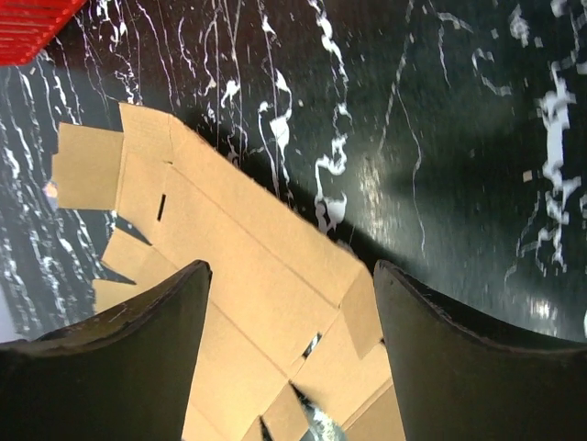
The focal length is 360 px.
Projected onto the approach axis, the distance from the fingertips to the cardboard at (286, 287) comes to 5 cm.
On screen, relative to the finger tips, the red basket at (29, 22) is higher.
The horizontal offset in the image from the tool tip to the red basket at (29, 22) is 21 cm left.
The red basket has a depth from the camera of 29 cm.
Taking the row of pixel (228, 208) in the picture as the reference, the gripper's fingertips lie below it.
